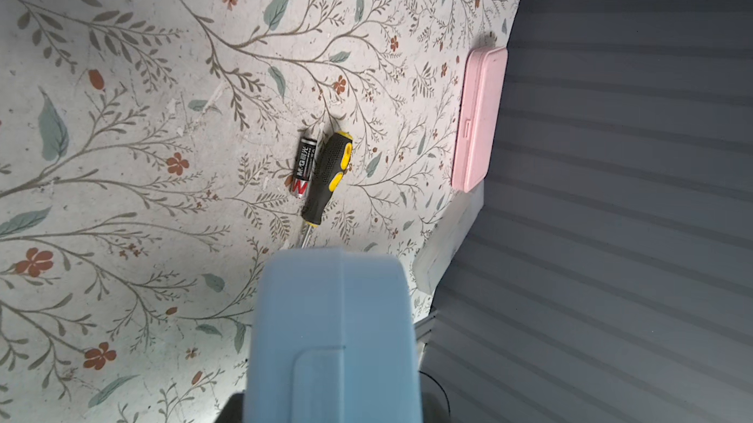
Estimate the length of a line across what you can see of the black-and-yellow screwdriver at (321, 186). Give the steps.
Real size ≈ 8.5 cm
Edge pixels: (303, 226), (346, 133)
Size in pixels = √((346 - 303)² + (226 - 133)²) = 102 px
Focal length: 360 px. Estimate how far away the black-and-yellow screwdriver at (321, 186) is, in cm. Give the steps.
Depth = focal length × real size / size in pixels = 360 × 8.5 / 102 = 30.0 cm
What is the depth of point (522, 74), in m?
0.634
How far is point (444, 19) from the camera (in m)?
0.424
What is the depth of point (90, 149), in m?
0.188
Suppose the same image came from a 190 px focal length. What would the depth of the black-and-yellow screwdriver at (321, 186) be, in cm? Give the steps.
Depth = focal length × real size / size in pixels = 190 × 8.5 / 102 = 15.8 cm
